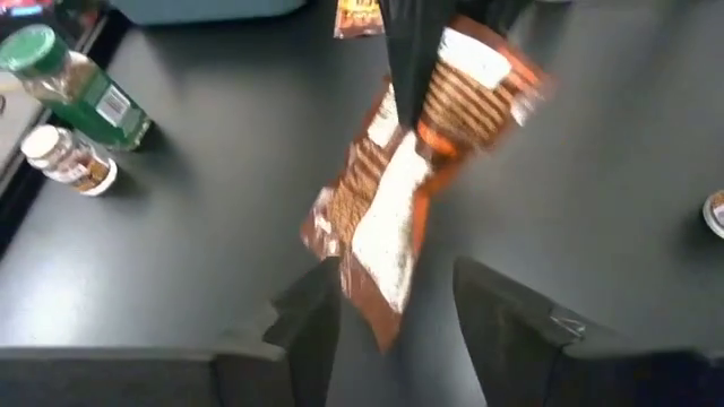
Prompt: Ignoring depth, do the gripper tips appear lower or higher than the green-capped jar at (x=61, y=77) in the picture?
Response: lower

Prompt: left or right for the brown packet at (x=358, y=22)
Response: left

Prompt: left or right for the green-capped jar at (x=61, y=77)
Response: left

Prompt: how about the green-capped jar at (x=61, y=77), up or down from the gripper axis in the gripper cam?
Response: up

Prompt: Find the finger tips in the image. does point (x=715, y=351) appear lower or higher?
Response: lower

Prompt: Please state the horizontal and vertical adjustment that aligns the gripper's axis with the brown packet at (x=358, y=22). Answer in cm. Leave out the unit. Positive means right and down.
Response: -1.9, -10.7

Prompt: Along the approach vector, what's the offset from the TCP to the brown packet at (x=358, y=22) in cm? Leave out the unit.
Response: 33.0

